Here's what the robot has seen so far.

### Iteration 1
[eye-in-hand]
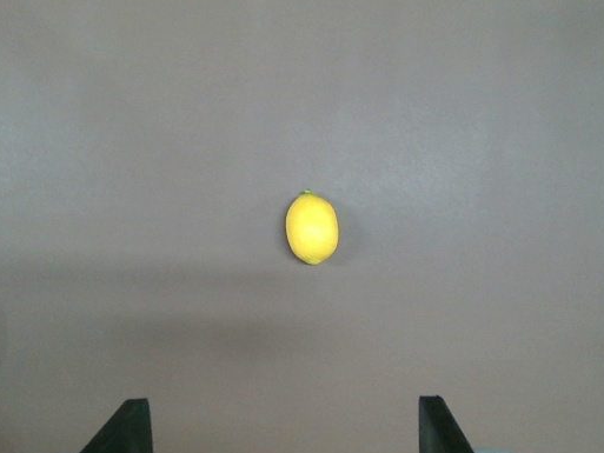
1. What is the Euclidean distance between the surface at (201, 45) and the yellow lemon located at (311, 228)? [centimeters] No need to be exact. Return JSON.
{"result_cm": 28}
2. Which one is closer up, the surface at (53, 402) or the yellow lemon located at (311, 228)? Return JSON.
{"result": "yellow lemon located at (311, 228)"}
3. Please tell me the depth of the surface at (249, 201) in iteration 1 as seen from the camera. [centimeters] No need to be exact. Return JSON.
{"result_cm": 60}

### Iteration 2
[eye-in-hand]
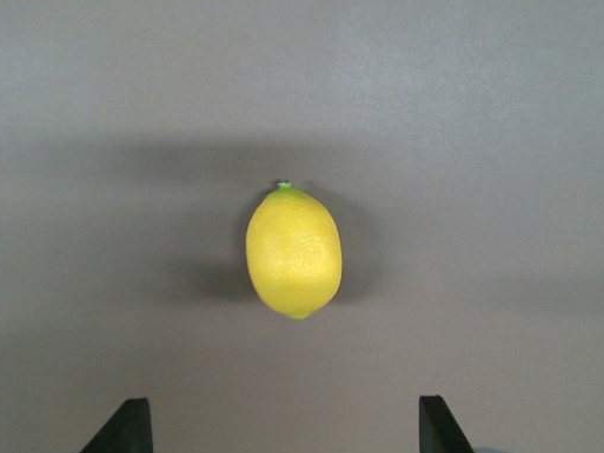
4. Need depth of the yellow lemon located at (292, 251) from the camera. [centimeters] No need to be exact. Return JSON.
{"result_cm": 29}
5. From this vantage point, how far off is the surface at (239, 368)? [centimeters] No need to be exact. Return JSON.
{"result_cm": 38}

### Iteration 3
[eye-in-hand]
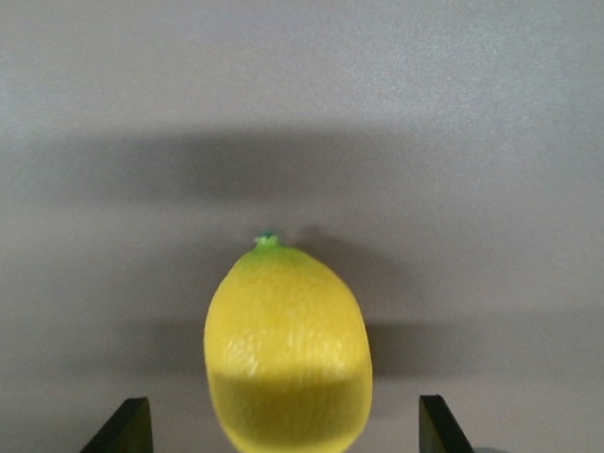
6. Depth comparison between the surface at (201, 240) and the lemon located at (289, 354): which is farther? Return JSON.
{"result": "surface at (201, 240)"}
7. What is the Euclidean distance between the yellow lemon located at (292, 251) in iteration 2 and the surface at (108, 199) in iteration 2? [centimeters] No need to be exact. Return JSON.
{"result_cm": 16}

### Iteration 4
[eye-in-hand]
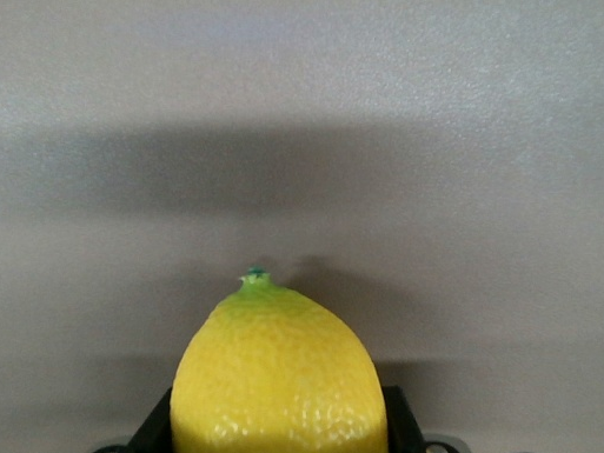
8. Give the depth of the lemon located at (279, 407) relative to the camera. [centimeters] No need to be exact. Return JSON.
{"result_cm": 11}
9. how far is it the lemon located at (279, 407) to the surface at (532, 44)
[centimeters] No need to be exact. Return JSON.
{"result_cm": 12}
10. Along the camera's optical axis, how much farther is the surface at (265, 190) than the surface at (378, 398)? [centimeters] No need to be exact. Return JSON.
{"result_cm": 2}

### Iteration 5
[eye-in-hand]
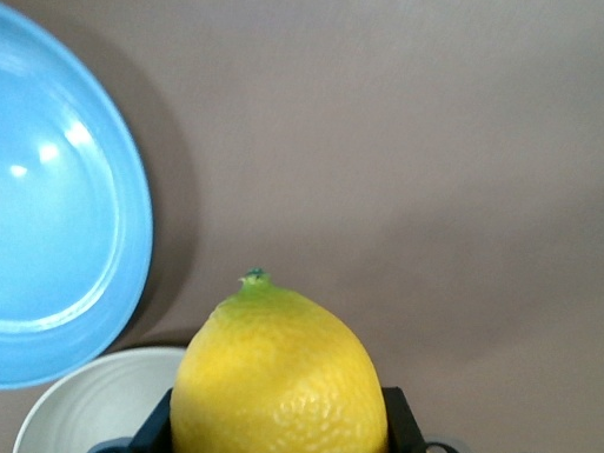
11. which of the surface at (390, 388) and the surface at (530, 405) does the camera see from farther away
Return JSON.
{"result": "surface at (530, 405)"}

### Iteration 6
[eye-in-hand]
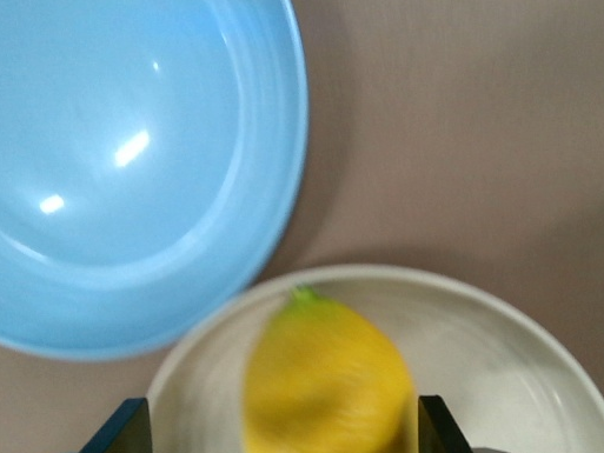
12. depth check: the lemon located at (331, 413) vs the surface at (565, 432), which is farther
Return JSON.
{"result": "surface at (565, 432)"}
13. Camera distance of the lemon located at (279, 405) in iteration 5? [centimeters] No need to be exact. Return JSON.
{"result_cm": 12}
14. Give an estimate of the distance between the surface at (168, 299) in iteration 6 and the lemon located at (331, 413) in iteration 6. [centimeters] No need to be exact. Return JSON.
{"result_cm": 9}
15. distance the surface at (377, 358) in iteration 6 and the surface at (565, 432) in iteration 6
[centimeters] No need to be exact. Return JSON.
{"result_cm": 9}
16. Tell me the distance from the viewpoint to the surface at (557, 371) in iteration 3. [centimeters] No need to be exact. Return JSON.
{"result_cm": 21}
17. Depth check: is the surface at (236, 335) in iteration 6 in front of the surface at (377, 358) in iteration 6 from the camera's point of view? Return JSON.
{"result": false}
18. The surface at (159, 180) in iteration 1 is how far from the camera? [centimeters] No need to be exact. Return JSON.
{"result_cm": 60}
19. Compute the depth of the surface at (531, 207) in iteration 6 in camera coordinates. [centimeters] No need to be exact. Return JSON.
{"result_cm": 17}
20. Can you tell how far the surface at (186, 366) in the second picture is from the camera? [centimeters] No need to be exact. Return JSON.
{"result_cm": 38}
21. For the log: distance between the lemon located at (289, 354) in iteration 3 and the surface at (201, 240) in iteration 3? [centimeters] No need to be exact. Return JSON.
{"result_cm": 8}
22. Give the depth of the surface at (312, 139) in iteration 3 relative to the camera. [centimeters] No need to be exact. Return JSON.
{"result_cm": 19}
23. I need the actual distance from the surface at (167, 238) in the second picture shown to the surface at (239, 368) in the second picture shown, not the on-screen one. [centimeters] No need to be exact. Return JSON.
{"result_cm": 12}
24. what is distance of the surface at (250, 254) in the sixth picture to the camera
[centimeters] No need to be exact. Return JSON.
{"result_cm": 18}
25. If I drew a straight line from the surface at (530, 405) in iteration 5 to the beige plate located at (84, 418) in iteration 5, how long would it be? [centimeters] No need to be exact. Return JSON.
{"result_cm": 27}
